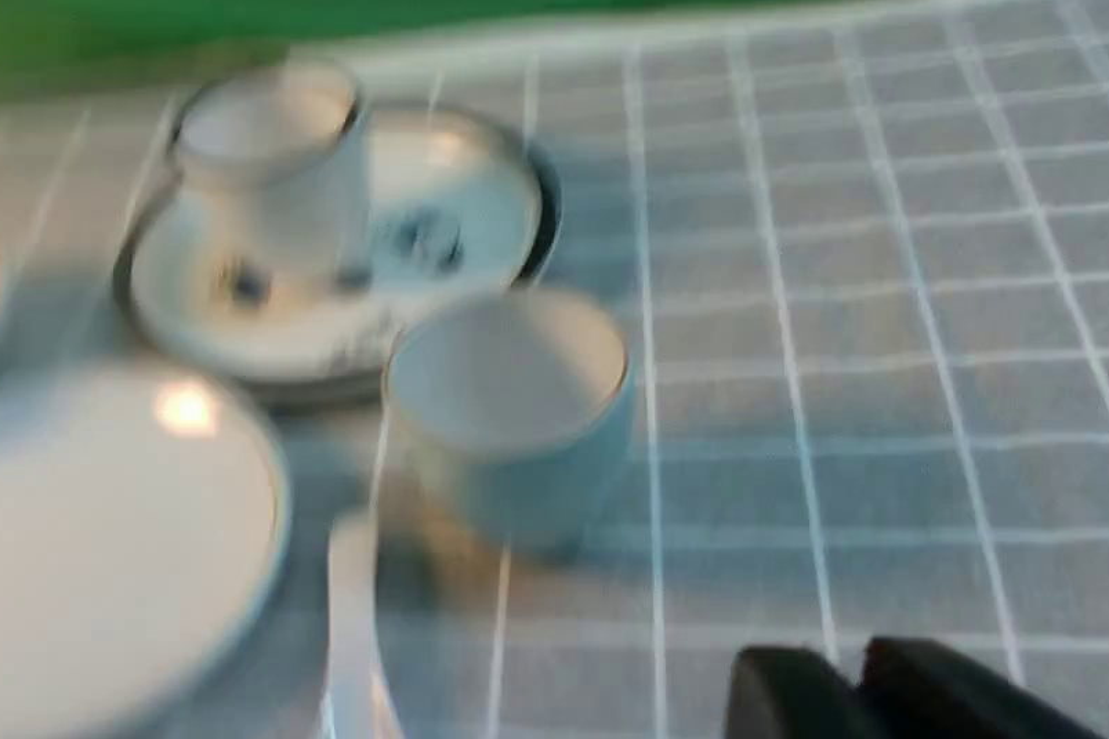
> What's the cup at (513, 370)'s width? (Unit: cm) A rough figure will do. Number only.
7
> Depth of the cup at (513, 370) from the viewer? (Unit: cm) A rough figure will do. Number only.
40
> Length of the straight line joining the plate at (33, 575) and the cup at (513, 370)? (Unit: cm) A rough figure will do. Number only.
18
